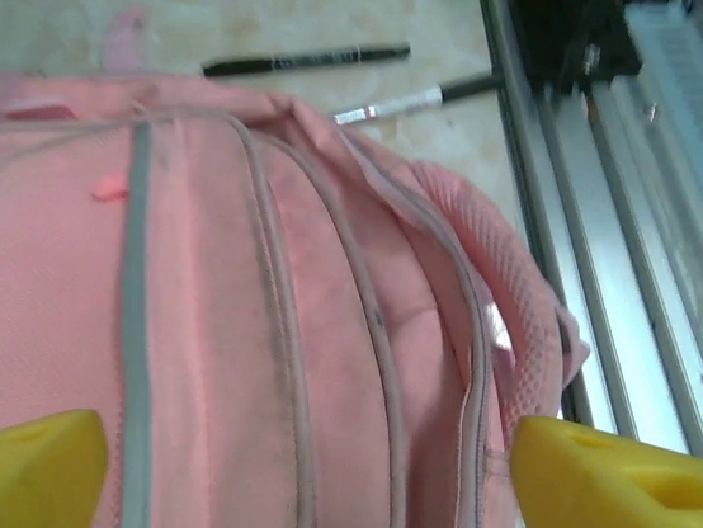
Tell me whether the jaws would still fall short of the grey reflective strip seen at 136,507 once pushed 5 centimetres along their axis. Nope.
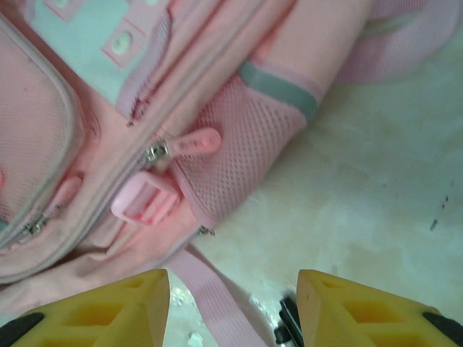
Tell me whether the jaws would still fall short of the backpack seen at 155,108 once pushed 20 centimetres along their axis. Nope.
